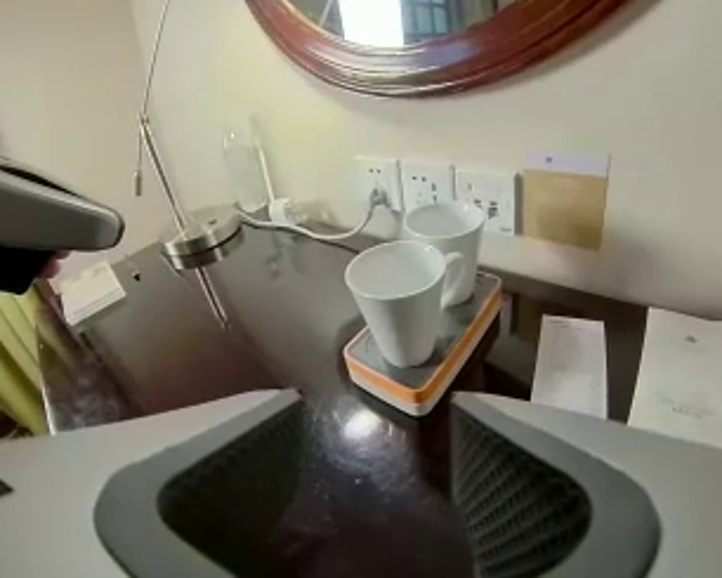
**When you look at this photo, can you tell me which of the two, pixel [338, 343] or the tray seen at [432, 371], is positioned farther away from the camera that took it?**
Pixel [338, 343].

**ok so pixel [675, 322] and pixel [289, 112], which one is further away from the camera in this shot**
Pixel [289, 112].

**If I drew a straight line from the tray seen at [432, 371] to pixel [338, 343], how long would it be?**
14.6 centimetres.

**Which is the more faraway one, pixel [100, 156] or pixel [499, 385]?**
Pixel [100, 156].

